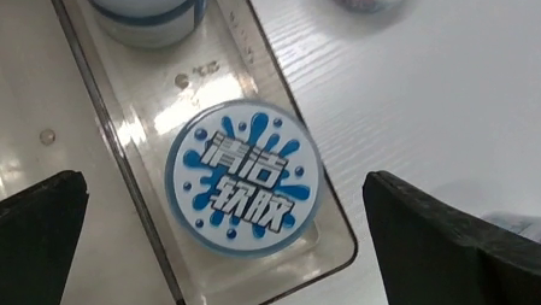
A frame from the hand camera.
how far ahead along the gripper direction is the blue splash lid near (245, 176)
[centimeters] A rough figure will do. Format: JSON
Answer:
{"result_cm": 2}
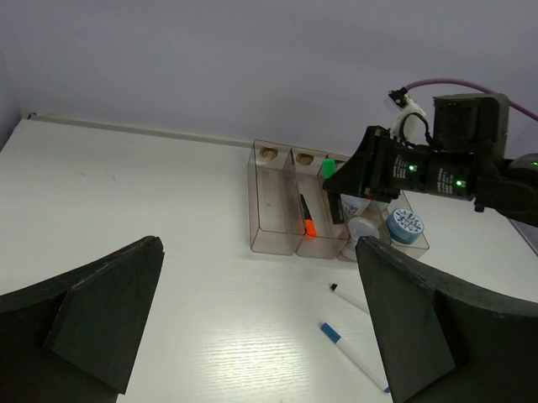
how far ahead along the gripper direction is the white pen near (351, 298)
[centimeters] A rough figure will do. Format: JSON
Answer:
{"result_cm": 14}
